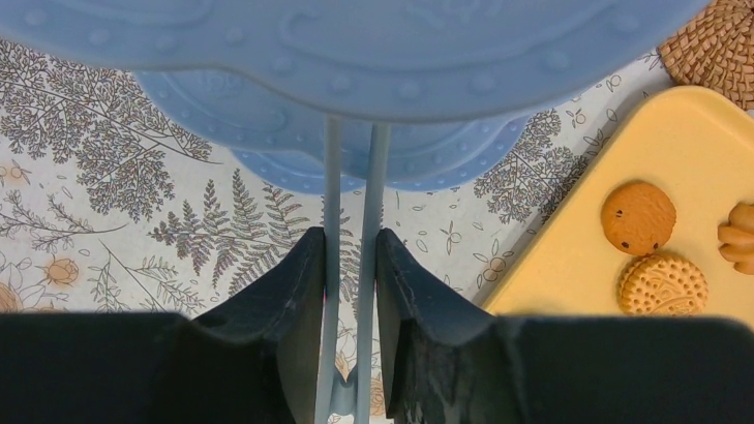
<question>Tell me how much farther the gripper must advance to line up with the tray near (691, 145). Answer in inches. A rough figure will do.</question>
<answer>4in.</answer>
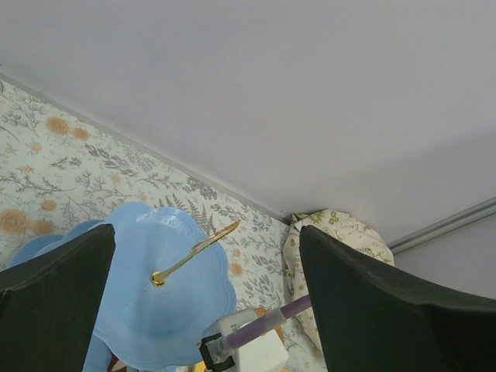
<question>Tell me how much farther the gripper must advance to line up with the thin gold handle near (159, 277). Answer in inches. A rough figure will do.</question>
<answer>2in.</answer>
